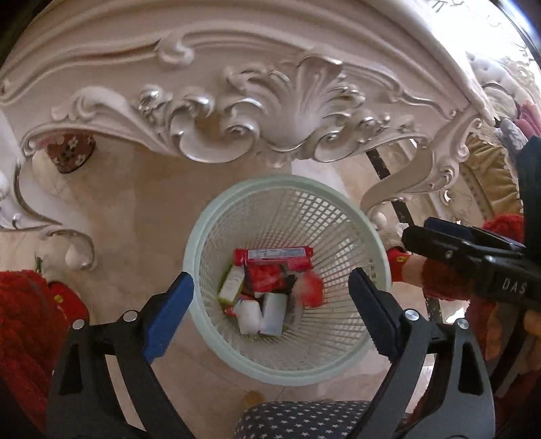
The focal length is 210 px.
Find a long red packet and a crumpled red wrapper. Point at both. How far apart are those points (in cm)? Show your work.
Long red packet: at (274, 258), depth ≈ 34.9 cm
Crumpled red wrapper: at (313, 289), depth ≈ 33.7 cm
Difference across the image ≈ 8.5 cm
Depth difference = 34.9 − 33.7 = 1.2 cm
Total distance = √(difference across the image² + depth difference²) = √(8.5² + 1.2²) = 8.6 cm
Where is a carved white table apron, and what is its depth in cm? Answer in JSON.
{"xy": [271, 111], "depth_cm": 15.0}
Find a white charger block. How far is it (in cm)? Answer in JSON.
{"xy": [274, 311], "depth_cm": 32.7}
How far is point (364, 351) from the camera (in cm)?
18.4
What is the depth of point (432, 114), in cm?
20.5
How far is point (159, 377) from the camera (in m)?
0.274
